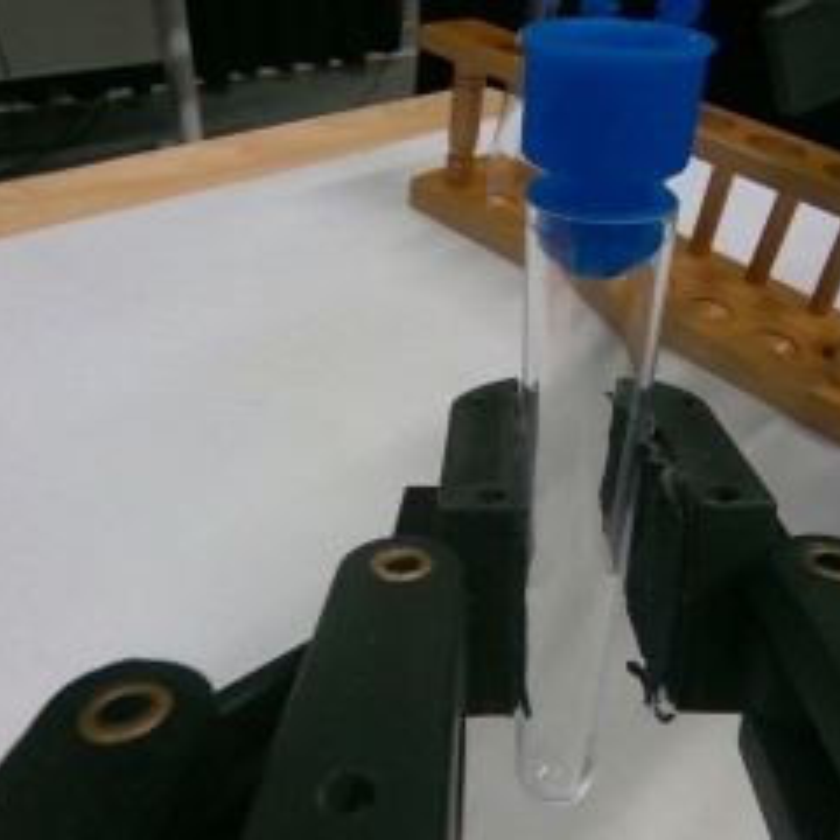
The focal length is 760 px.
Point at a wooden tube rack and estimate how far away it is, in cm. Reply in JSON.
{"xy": [817, 358], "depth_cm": 29.9}
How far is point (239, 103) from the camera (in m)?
2.110
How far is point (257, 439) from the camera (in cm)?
24.9
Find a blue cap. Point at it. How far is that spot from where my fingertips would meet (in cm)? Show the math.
Where the fingertips would meet: at (565, 472), depth ~ 11.4 cm
Blue cap: at (617, 71), depth ~ 5.6 cm
Ahead = object depth - fingertip depth = 5.6 - 11.4 = -5.8 cm
Right of the fingertips ~ -0.1 cm
Down from the fingertips ~ -3.3 cm
Total distance = sqrt(ahead**2 + right**2 + down**2) = sqrt((-5.8)**2 + (-0.1)**2 + (-3.3)**2) = 6.7 cm
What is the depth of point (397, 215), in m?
0.378
